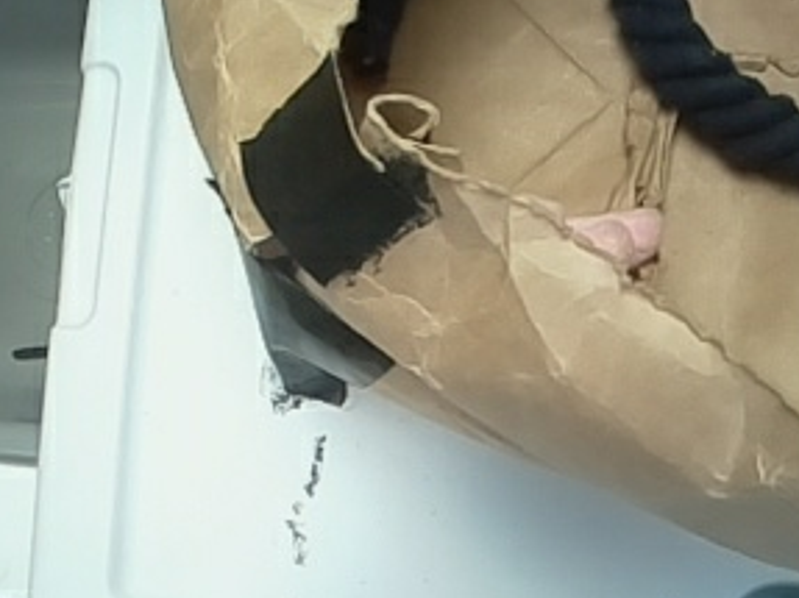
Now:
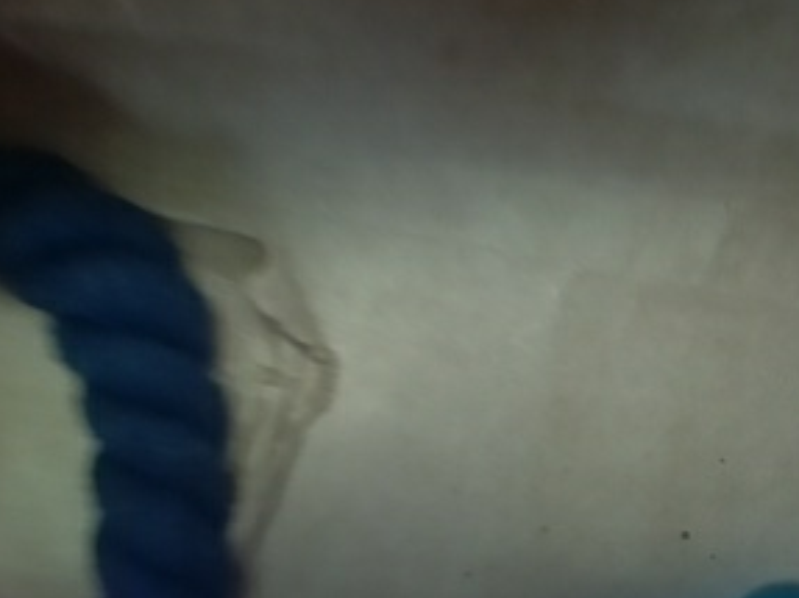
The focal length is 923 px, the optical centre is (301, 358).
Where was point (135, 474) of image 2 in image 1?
out of view
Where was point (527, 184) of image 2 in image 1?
out of view
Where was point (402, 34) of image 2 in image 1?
out of view
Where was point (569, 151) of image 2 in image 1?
out of view
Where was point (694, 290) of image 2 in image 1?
out of view
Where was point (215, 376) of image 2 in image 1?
out of view
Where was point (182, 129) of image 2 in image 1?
out of view
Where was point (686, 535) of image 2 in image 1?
out of view
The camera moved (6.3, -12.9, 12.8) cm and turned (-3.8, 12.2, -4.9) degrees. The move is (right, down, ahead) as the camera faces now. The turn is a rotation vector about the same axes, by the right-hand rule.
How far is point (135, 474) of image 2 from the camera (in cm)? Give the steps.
Same point in image 1: out of view, so can't triangulate
Estimated depth: about 11.1 cm
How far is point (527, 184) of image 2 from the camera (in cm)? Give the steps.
Same point in image 1: out of view, so can't triangulate
Estimated depth: about 11.7 cm
